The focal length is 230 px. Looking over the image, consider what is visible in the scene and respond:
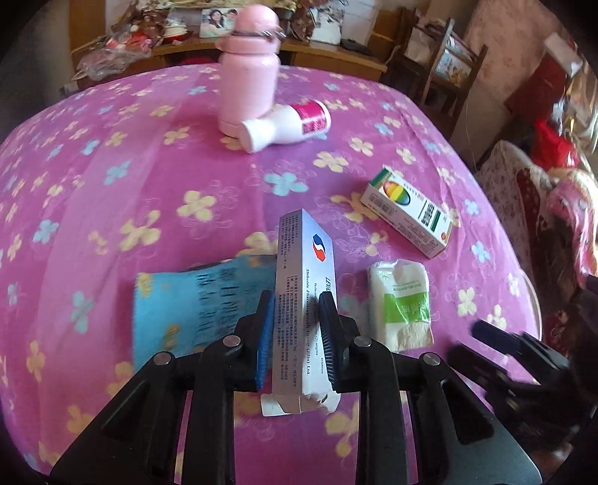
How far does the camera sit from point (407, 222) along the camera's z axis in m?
0.212

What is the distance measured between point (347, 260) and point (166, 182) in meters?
0.197

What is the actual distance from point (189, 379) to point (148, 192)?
202mm

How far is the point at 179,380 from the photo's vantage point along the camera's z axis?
6.3 cm

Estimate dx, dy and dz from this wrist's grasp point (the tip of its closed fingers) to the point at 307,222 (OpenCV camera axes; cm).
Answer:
(0.7, -4.8, 1.4)

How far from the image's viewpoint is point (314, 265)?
0.444ft

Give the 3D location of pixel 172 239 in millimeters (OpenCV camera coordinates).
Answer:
(-106, -4, 177)

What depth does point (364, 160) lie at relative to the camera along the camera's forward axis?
283 millimetres

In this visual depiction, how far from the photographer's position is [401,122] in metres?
0.393

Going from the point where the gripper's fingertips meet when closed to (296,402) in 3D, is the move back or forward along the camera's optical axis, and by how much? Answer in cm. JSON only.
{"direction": "back", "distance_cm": 3.5}

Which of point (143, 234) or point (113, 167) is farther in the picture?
point (113, 167)

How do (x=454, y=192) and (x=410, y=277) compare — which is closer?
(x=410, y=277)

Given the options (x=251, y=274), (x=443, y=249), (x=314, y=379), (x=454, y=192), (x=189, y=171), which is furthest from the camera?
(x=454, y=192)

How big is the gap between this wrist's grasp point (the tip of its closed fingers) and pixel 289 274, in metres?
0.019

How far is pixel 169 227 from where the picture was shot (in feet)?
0.600

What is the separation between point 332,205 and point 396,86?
5.076ft

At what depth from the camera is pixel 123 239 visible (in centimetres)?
16.7

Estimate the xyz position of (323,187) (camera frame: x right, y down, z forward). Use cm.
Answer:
(2.9, -6.1, 24.0)

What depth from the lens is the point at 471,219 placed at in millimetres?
276

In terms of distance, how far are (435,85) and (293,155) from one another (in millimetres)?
1369

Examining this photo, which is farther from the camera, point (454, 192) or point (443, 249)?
point (454, 192)

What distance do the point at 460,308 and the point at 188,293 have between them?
25.5cm

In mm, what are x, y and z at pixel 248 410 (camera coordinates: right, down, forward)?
(-32, 113, 124)

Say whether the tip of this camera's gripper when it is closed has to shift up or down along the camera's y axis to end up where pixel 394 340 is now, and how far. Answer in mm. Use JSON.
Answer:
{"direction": "down", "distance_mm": 37}

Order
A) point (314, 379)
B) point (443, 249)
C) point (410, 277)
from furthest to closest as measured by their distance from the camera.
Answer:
point (443, 249) > point (410, 277) > point (314, 379)

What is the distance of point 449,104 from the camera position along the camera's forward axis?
1059mm

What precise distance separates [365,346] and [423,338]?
113 millimetres
